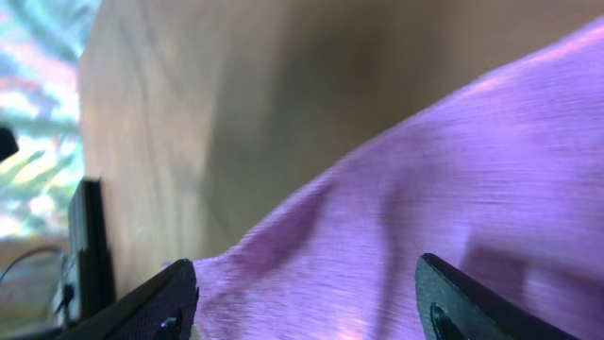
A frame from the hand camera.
Compared with the jaws, the purple cloth at (473,187) is off to the right.
Only counting the approach direction, the purple cloth at (473,187) is forward of the fingertip plane by 1 inch.
